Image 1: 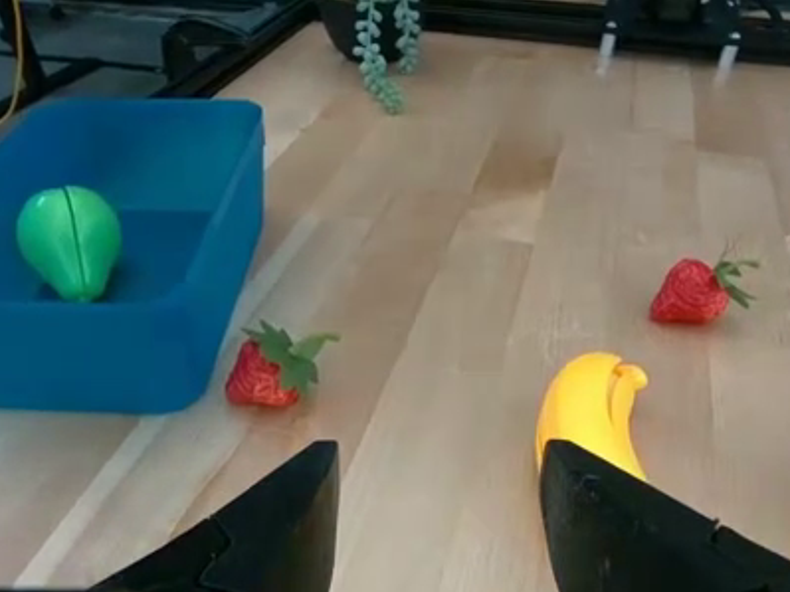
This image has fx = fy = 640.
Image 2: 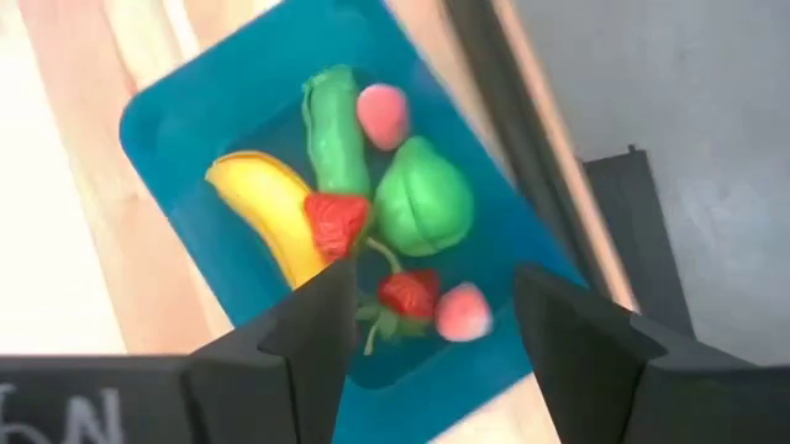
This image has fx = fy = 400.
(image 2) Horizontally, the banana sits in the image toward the left.
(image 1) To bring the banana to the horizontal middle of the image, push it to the left.
